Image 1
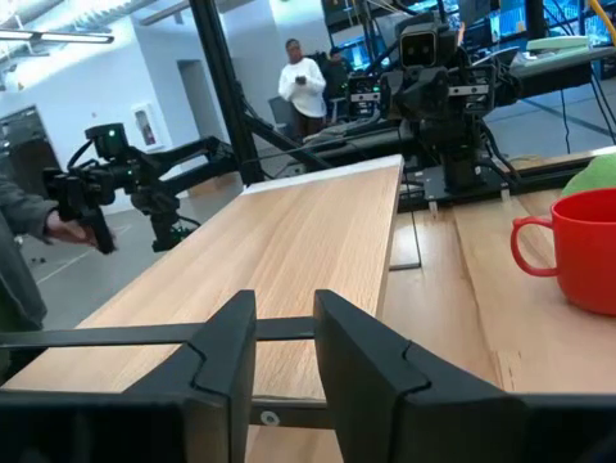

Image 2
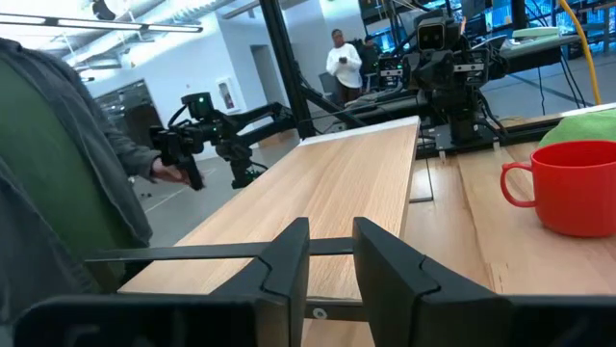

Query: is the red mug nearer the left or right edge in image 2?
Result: right
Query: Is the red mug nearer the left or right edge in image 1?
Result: right
